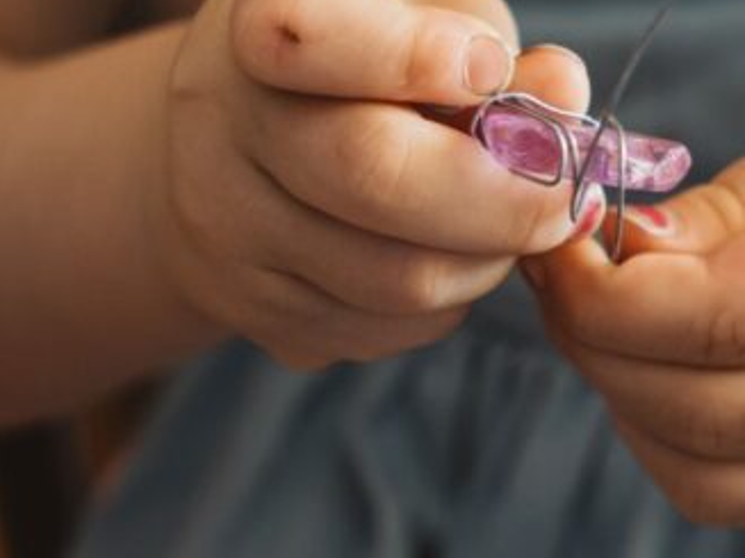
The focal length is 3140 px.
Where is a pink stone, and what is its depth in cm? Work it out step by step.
Position in the image: (547, 151)
Opposite edges: (479, 133), (686, 171)
Apparent span = √((686 - 479)² + (171 - 133)²) = 210 px
Real span ≈ 2.7 cm
Depth = focal length × real span / apparent span = 3140 × 2.7 / 210 = 40.4 cm
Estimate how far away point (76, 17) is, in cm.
57.8
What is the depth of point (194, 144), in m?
0.44
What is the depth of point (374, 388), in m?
0.57
